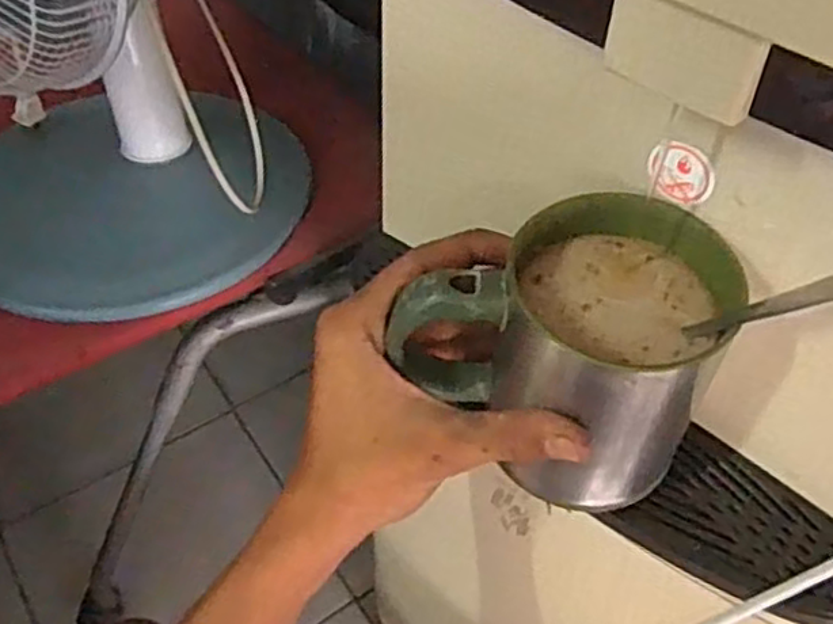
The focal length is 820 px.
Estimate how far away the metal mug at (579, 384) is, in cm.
35.1
